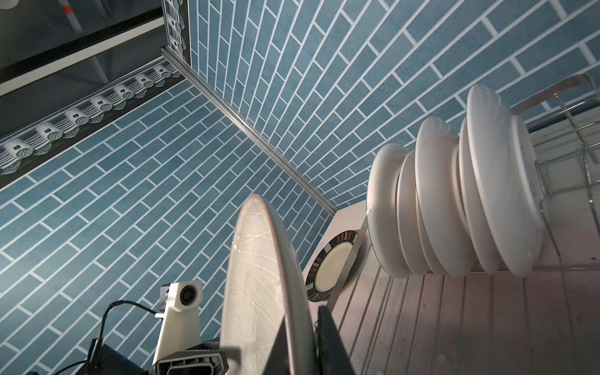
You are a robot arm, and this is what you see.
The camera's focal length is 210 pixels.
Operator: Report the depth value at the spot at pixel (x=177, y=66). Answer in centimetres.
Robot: 86.1
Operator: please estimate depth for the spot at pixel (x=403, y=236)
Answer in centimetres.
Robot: 27.4
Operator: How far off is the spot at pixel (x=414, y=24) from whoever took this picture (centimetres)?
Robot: 40.3
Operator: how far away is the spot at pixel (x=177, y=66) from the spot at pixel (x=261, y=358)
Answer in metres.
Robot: 1.053
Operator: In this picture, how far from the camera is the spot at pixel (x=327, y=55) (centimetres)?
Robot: 53.5
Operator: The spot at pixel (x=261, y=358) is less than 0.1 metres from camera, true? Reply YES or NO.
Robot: NO
